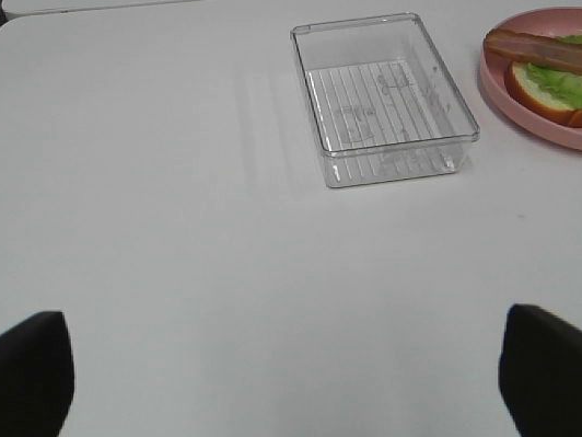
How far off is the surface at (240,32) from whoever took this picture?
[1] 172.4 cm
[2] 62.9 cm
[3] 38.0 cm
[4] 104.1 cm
2
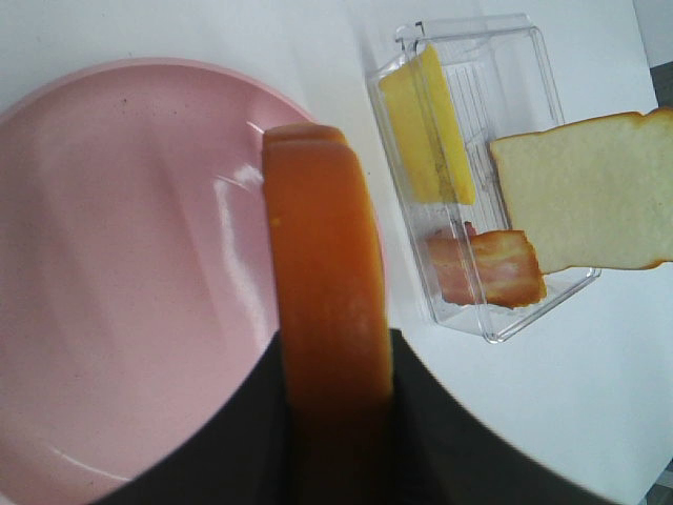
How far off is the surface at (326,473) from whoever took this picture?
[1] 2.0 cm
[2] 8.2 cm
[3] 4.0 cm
2
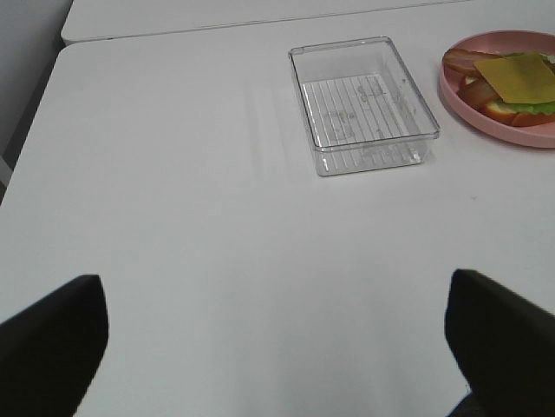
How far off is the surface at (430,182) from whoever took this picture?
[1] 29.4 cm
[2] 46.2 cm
2
